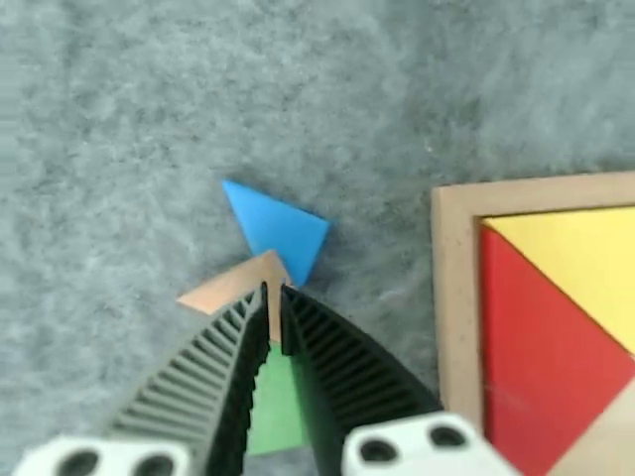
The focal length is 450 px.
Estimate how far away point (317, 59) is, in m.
0.14
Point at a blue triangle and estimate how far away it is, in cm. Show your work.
Pixel: (274, 225)
Endpoints: (255, 254), (278, 200)
Apparent size = sqrt((278 - 255)^2 + (254 - 200)^2) = 59 px
Physical size: about 1.8 cm
Distance = focal length * physical size / apparent size = 450 * 1.8 / 59 = 13.7 cm
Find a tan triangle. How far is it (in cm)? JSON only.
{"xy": [245, 277], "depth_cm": 12.8}
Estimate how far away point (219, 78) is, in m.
0.14
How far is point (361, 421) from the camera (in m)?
0.08
